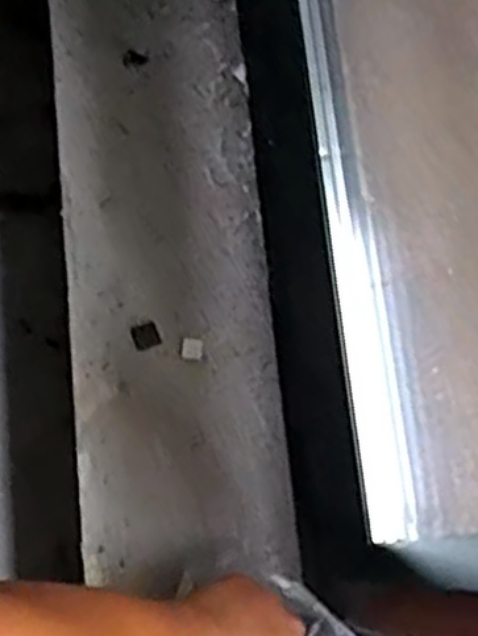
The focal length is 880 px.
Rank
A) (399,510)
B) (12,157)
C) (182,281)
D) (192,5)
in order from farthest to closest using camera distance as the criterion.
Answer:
(12,157), (192,5), (182,281), (399,510)

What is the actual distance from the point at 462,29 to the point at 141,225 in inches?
14.87

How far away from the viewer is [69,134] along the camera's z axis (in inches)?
32.67

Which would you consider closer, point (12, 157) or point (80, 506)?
point (80, 506)

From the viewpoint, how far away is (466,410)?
2.663ft

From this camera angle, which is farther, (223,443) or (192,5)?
(192,5)

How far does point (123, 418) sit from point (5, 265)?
73.9cm

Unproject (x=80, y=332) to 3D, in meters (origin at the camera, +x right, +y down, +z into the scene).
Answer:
(-0.145, 0.013, 0.795)

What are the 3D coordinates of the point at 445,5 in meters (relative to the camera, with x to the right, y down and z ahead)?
(0.202, -0.309, 0.909)

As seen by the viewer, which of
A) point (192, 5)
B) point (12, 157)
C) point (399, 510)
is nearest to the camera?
point (399, 510)

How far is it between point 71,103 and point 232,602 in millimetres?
489

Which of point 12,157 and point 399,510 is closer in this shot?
point 399,510

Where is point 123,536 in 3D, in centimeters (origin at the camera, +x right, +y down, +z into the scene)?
(-10.0, 18.9, 75.1)

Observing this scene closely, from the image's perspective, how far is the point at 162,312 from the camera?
804 millimetres

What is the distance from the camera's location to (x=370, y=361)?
2.493 ft

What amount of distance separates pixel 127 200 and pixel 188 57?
162 mm

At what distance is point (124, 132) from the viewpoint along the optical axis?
33.48 inches

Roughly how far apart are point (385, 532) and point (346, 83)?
1.328ft

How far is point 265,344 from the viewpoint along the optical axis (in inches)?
31.83

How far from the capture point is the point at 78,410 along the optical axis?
776mm

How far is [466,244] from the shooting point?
84.2 centimetres

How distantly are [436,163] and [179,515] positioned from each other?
0.400 meters

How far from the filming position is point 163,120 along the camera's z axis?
855mm
